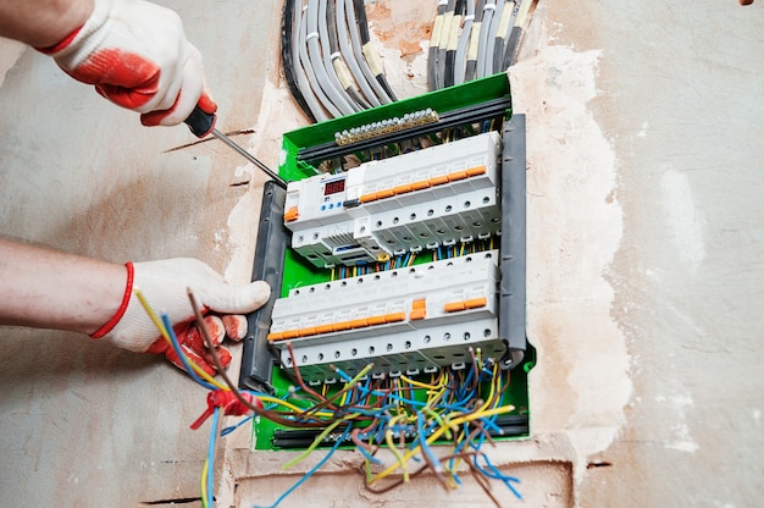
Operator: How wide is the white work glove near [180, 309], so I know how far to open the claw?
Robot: About 10.8 centimeters across.
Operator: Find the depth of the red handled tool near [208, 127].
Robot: 102.1 centimeters, roughly.
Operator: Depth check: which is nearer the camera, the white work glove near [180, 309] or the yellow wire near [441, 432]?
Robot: Closer: the yellow wire
